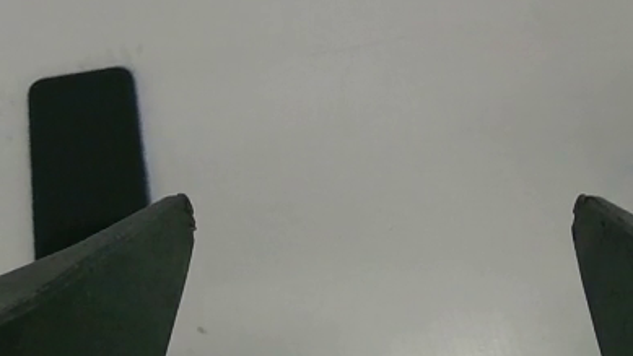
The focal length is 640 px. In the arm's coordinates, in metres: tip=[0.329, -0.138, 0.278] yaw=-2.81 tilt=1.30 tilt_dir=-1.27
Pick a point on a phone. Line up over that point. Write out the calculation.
Phone: at (83, 116)
Where the gripper would land: (342, 338)
Gap right in the image ≈ -0.180 m
Gap up in the image ≈ 0.143 m
Image right, in the arm's axes = (cos(yaw), sin(yaw)) = (cos(-2.81), sin(-2.81)) = (-0.946, -0.326)
Image up, in the arm's axes = (-sin(yaw), cos(yaw)) = (0.326, -0.946)
Move = gap right × image right + gap up × image up = -0.180 × (-0.946, -0.326) + 0.143 × (0.326, -0.946) = (0.217, -0.077) m
Target = tip + move = (0.329, -0.138) + (0.217, -0.077) = (0.546, -0.215) m
Distance to move = √(0.217² + (-0.077)²) = 0.230 m
Lined up before moving (within 0.02 m)? 0.230 ≥ 0.02, so no
